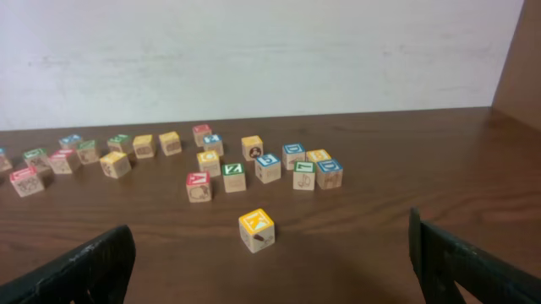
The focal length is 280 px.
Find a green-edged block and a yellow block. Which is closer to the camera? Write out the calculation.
Green-edged block: pixel (232, 169), depth ~ 39.4 cm
Yellow block: pixel (256, 220), depth ~ 30.3 cm
Comparison: 30.3 < 39.4
Closer: yellow block
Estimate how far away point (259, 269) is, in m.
0.284
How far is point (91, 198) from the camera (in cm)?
39.5
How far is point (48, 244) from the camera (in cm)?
32.4
